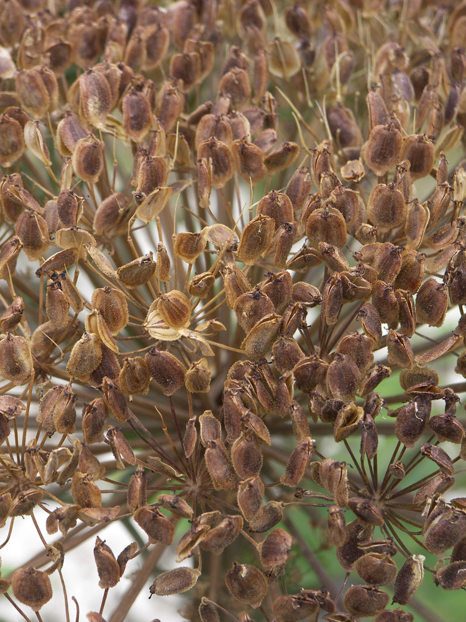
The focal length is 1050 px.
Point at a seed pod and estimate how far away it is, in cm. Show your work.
Location: (94, 97)
Edge pixels: (91, 69), (98, 127)
Size in pixels = √((98 − 91)² + (127 − 69)²) = 58 px
Actual size ≈ 1.1 cm
Distance from the camera = focal length × actual size ÷ size in pixels = 1050 × 1.1 ÷ 58 = 19.9 cm
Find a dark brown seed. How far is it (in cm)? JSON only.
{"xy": [409, 579], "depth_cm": 15.3}
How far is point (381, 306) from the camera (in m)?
0.163
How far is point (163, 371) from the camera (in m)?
0.159
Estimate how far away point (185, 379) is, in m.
0.161
